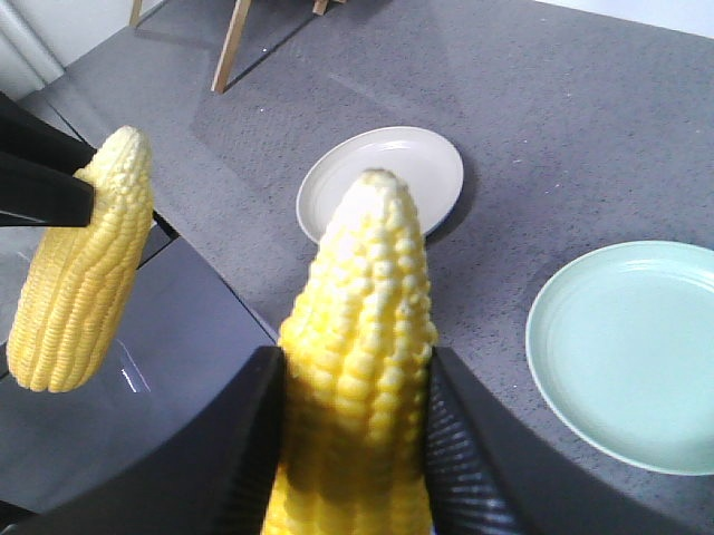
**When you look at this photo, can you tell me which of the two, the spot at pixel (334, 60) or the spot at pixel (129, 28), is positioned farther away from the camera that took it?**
the spot at pixel (129, 28)

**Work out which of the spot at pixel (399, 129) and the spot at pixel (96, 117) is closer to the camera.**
the spot at pixel (399, 129)

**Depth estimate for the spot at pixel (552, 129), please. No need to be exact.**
0.63 meters

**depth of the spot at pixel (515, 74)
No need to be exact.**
0.71 meters

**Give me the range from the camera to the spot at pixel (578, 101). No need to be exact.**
0.64 meters

